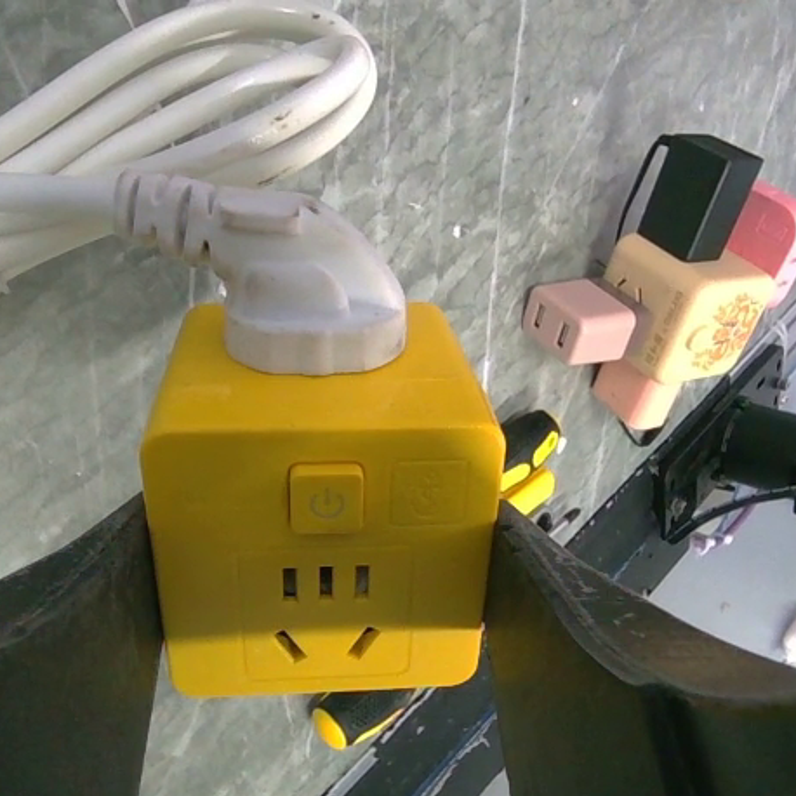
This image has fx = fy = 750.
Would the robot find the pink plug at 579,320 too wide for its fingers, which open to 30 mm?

yes

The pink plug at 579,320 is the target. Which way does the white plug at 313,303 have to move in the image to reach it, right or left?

right

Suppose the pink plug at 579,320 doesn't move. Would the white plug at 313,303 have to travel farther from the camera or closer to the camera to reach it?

farther

